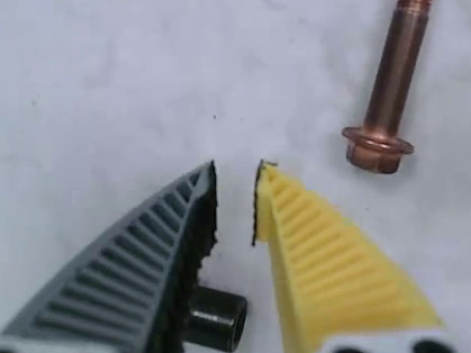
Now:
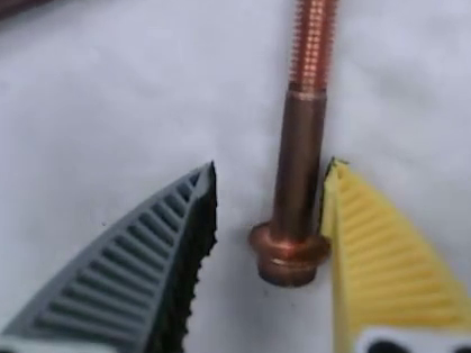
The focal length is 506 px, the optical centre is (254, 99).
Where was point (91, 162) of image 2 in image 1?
[216, 63]
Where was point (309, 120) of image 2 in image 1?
[412, 32]
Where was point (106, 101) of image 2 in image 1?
[238, 11]
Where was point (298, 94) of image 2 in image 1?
[405, 9]
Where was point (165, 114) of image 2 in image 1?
[286, 27]
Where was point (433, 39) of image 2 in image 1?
out of view
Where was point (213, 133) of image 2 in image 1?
[324, 47]
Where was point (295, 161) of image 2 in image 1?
[397, 67]
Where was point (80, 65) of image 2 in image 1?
out of view
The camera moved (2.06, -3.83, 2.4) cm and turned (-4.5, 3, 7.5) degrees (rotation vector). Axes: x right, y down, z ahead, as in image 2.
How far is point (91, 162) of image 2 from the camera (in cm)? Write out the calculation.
Same point in image 1: (216, 63)
Lens distortion: small
Corrected for the turn = (216, 63) rotated by (4.5, -3, -7.5) degrees = (182, 30)
Shift in y = 30 − 162 = -132 px
Pixels from centre = 30 − 99 = -69 px
Depth = (focal length × move down − pixels from centre × move ahead) ÷ shift = (506 × (-3.83) − (-69) × 2.4) ÷ (-132) = (-1937.98 − (-165.6)) ÷ (-132) = -1772.38 ÷ (-132) = 13.4 cm
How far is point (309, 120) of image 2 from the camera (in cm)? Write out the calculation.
Same point in image 1: (412, 32)
Lens distortion: small
Corrected for the turn = (412, 32) rotated by (4.5, -3, -7.5) degrees = (373, -26)
Shift in y = -26 − 120 = -146 px
Pixels from centre = -26 − 99 = -125 px
Depth = (focal length × move down − pixels from centre × move ahead) ÷ shift = (506 × (-3.83) − (-125) × 2.4) ÷ (-146) = (-1937.98 − (-300)) ÷ (-146) = -1637.98 ÷ (-146) = 11.2 cm
